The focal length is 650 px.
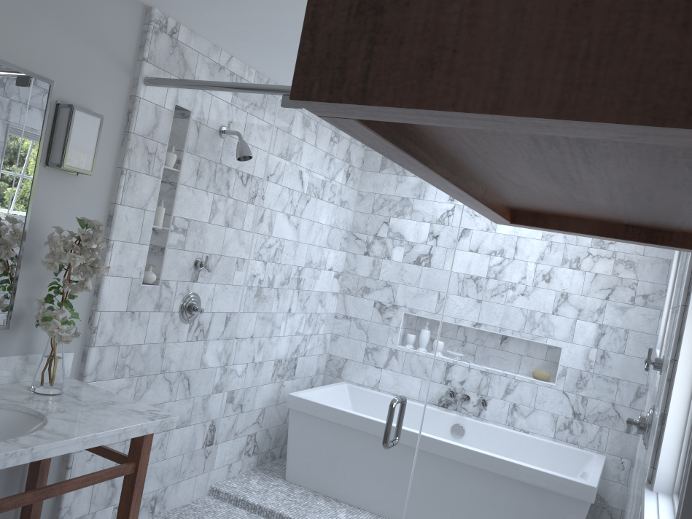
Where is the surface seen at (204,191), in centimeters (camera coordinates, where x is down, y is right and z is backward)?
(-65, -135, -618)

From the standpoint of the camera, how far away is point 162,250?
5804 millimetres

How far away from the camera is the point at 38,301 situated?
2552mm

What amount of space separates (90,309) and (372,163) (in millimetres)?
4990

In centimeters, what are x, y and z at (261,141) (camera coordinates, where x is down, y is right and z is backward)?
(-122, -87, -669)

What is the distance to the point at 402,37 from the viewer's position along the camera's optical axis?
397mm

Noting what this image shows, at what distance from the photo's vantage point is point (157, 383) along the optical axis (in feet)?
17.1

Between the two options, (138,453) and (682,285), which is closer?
(138,453)

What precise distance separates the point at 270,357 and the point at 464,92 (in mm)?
5577

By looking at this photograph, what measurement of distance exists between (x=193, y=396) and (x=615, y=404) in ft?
12.3

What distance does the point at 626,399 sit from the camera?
590cm

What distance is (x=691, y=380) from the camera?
178 centimetres

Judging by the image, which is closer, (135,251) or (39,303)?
(39,303)

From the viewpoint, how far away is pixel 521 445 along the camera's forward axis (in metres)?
5.67

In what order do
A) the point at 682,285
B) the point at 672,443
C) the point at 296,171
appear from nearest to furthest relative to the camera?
1. the point at 672,443
2. the point at 682,285
3. the point at 296,171

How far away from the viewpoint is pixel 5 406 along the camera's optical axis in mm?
2304

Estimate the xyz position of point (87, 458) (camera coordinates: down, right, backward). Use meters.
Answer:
(1.56, -2.02, -5.05)

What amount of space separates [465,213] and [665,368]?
2.82 metres

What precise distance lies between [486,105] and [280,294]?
5791 millimetres

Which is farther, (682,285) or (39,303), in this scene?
(682,285)

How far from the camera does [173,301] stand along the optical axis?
555cm

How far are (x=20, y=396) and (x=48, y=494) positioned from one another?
479 millimetres

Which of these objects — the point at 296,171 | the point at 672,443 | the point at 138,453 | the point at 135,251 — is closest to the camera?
the point at 672,443
